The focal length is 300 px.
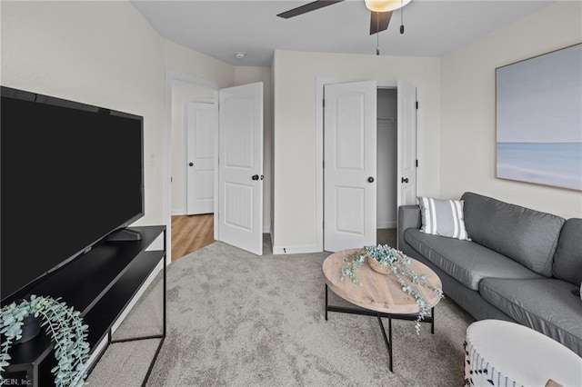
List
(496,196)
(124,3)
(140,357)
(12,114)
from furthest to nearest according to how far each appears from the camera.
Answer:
1. (496,196)
2. (124,3)
3. (140,357)
4. (12,114)

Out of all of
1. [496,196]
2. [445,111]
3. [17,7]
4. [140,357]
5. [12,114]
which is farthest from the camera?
[445,111]

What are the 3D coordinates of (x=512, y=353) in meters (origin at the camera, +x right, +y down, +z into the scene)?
(0.94, 0.68, 1.26)

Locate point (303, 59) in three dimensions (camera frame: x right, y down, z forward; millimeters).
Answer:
(147, -1607, 3562)

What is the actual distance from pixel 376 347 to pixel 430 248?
1044 mm

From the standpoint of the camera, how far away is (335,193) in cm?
369

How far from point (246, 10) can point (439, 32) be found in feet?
6.29

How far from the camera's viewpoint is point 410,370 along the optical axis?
5.59 ft

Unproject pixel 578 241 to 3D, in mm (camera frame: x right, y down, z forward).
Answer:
(1852, 307, 1913)

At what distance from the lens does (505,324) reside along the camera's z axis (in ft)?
4.75

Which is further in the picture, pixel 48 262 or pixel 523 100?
pixel 523 100

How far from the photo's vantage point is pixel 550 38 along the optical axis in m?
2.40

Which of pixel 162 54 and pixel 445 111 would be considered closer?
pixel 162 54

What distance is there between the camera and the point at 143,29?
2.62 m

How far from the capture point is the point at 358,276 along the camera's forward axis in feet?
6.31

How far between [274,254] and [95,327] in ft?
8.08

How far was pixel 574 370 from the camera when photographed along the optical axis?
1.15 m

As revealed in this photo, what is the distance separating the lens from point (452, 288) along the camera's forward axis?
228cm

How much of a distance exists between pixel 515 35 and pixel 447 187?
168cm

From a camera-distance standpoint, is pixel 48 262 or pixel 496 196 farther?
pixel 496 196

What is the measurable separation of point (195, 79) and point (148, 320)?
2.65 meters

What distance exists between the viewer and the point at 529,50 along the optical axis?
8.46 feet

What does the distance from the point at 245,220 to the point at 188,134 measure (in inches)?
109
